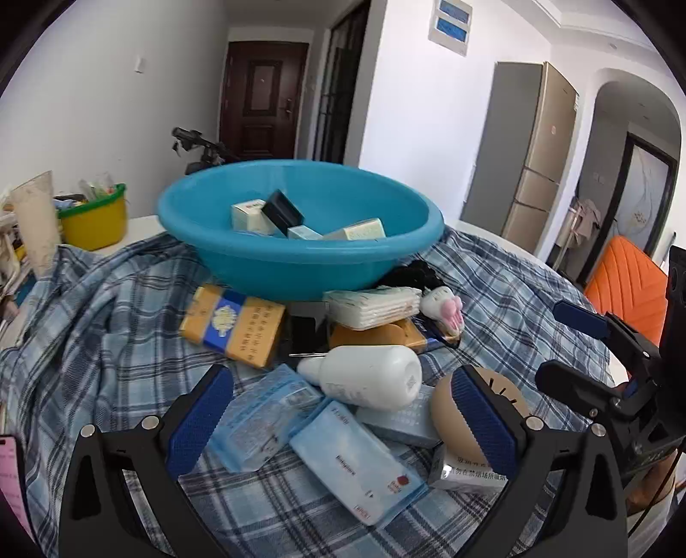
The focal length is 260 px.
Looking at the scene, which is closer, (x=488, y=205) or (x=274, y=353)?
(x=274, y=353)

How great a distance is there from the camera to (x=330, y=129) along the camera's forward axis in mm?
2419

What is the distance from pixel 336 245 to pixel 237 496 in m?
0.184

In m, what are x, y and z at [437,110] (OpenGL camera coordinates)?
(0.634, 1.191, -1.374)

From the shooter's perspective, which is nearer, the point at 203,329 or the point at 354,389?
the point at 354,389

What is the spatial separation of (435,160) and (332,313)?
1794mm

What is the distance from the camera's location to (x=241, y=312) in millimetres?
203

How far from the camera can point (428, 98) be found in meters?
1.313

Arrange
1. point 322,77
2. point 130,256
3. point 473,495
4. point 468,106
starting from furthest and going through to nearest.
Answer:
point 322,77 → point 468,106 → point 130,256 → point 473,495

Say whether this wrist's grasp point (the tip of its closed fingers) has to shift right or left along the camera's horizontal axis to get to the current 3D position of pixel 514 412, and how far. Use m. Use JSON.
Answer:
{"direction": "right", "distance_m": 0.060}

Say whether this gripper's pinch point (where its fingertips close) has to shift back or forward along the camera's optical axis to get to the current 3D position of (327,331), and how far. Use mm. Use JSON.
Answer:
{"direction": "forward", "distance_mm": 68}

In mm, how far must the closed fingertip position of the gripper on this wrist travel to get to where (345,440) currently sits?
57

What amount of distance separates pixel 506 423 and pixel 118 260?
34.2 centimetres

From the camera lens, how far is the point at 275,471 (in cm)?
13.8

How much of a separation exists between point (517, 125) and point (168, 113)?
2324mm

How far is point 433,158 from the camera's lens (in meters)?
1.592

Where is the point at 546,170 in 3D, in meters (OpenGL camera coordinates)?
(1.403, 0.823, -1.263)

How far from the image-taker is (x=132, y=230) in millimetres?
372

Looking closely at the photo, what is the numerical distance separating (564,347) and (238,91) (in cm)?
436.8

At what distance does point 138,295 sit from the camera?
0.683 feet

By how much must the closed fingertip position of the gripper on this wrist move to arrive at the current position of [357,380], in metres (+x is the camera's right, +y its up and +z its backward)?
(0.009, -0.017, -0.013)

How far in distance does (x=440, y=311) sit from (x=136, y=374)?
0.284m

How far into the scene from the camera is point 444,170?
1.662 meters

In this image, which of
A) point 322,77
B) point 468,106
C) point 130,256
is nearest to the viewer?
point 130,256

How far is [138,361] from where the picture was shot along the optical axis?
6.97 inches

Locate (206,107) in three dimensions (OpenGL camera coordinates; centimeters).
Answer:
(-153.0, 204.7, -212.6)
